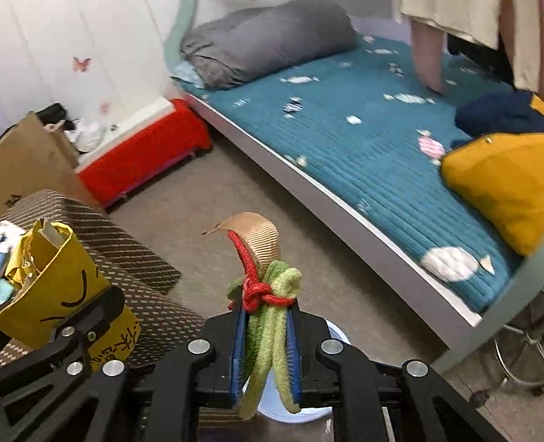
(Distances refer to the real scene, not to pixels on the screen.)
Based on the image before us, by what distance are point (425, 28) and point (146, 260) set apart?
0.95 metres

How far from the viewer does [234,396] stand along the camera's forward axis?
64 mm

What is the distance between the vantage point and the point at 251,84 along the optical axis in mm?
1179

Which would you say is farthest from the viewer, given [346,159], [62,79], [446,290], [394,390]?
[62,79]

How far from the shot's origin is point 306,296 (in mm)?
904

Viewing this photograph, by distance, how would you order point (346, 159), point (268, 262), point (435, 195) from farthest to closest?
point (346, 159), point (435, 195), point (268, 262)

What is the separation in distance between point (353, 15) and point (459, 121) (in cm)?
137.8

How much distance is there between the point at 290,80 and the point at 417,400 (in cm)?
124.9

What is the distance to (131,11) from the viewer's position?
1.16 m

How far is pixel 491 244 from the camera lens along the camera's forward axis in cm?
37.9

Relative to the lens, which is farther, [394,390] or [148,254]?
[148,254]

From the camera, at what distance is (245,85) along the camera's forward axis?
3.925ft

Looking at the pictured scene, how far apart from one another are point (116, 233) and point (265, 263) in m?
0.45

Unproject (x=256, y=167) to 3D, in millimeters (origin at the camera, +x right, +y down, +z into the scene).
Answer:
(-81, -282, 1440)

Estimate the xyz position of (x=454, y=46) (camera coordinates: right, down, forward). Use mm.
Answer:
(800, -763, 843)

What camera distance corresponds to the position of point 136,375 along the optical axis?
6.7 centimetres

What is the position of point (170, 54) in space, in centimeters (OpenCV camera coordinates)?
(-63.7, -105.9, 145.3)

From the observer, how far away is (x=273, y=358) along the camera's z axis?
0.09m

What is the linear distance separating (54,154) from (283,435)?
1.49m

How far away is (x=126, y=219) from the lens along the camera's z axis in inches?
56.25

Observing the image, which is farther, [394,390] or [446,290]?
[446,290]

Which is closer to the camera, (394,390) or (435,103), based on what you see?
(394,390)

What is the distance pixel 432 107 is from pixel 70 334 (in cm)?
97.8
